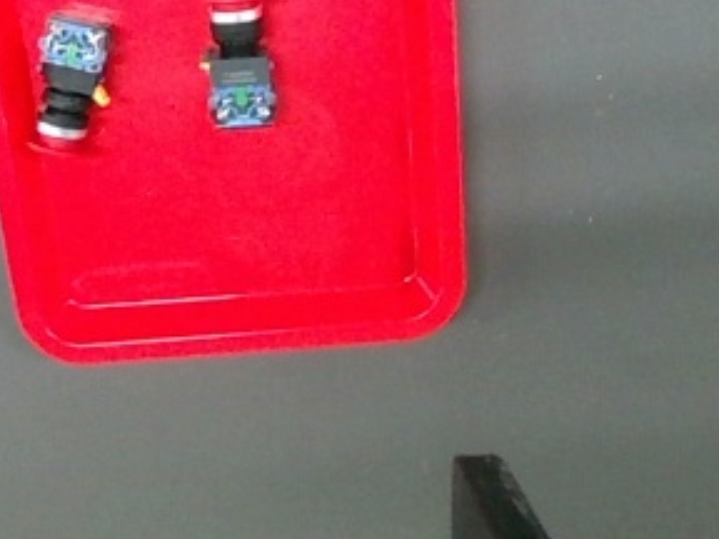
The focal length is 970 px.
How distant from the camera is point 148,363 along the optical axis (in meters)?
0.614

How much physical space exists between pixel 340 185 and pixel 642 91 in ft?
0.591

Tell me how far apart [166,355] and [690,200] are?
0.324 metres

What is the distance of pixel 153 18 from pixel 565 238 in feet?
0.907

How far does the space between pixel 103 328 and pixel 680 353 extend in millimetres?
357

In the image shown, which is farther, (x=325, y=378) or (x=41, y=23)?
(x=325, y=378)

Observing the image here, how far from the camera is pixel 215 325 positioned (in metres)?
0.591

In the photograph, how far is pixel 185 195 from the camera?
1.871ft

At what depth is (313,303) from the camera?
59.9 cm

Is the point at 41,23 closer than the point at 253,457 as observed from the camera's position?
Yes

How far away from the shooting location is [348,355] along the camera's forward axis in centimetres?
62.1

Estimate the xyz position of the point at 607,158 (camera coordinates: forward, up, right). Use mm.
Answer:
(582, 66, 143)

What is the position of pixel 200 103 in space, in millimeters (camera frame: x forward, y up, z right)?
(548, 96, -92)

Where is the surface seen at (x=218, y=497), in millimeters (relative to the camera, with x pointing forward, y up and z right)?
(657, -151, -95)

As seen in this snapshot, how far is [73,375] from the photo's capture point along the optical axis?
61.4 cm

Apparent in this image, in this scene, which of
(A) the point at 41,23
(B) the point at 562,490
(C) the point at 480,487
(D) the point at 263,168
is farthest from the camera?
(B) the point at 562,490

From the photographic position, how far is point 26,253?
0.557 metres

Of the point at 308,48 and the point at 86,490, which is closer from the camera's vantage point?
the point at 308,48

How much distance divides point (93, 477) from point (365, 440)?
18.2cm

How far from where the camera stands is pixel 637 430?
657 millimetres

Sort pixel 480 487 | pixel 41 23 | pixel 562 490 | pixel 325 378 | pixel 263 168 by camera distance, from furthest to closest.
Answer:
pixel 562 490 → pixel 325 378 → pixel 263 168 → pixel 41 23 → pixel 480 487

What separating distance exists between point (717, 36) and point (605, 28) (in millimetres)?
63

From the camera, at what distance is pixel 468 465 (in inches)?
5.94
